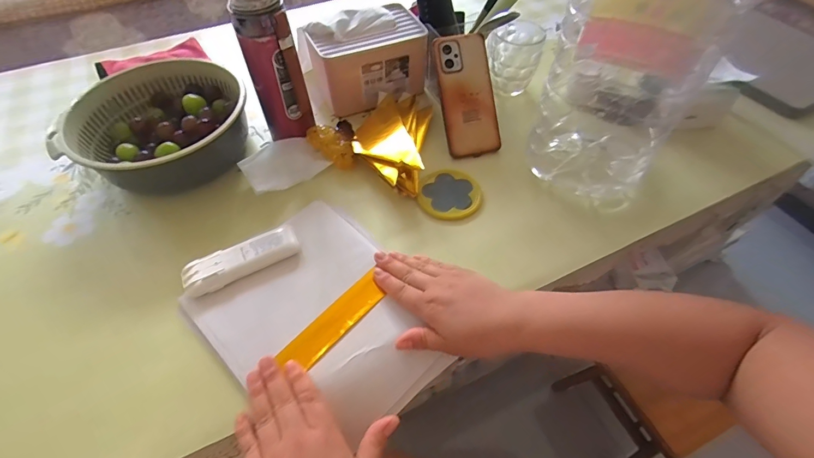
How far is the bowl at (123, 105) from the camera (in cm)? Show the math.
Edge pixels: (48, 129), (247, 128)
Actual size parallel to the image plane ≈ 27.6 cm
Size in the image = √((247 - 48)² + (129 - 128)²) = 199 px
Focal length ≈ 390 px
Distance = focal length · actual size / size in the image = 390 · 27.6 / 199 = 54.1 cm
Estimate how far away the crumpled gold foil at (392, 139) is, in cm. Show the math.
Edge pixels: (414, 96), (391, 187)
Actual size parallel to the image plane ≈ 13.1 cm
Size in the image = √((414 - 391)² + (187 - 96)²) = 94 px
Distance = focal length · actual size / size in the image = 390 · 13.1 / 94 = 54.4 cm
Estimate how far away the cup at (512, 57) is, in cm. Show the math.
Edge pixels: (516, 19), (516, 95)
Actual size parallel to the image plane ≈ 12.2 cm
Size in the image = 95 - 19 = 76 px
Distance = focal length · actual size / size in the image = 390 · 12.2 / 76 = 62.6 cm
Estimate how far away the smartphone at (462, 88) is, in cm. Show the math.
Edge pixels: (455, 35), (476, 156)
Actual size parallel to the image plane ≈ 17.2 cm
Size in the image = √((476 - 455)² + (156 - 35)²) = 123 px
Distance = focal length · actual size / size in the image = 390 · 17.2 / 123 = 54.5 cm
